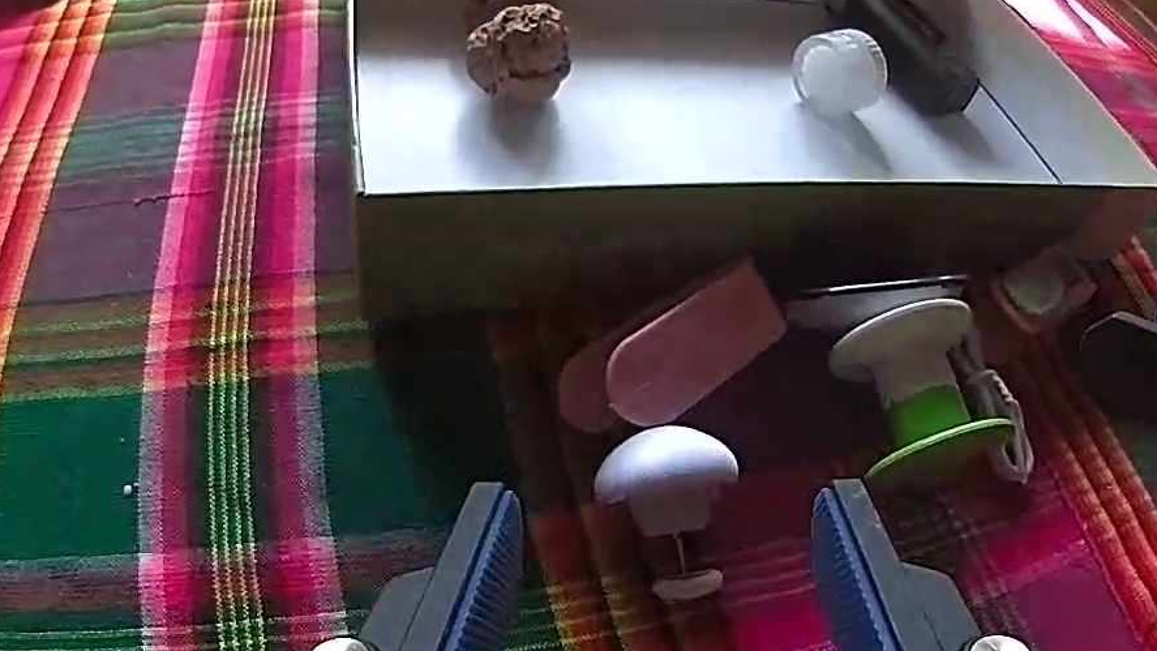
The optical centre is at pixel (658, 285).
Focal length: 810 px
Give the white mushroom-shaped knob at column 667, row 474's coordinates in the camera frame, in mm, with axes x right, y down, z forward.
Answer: (0, 30, 136)
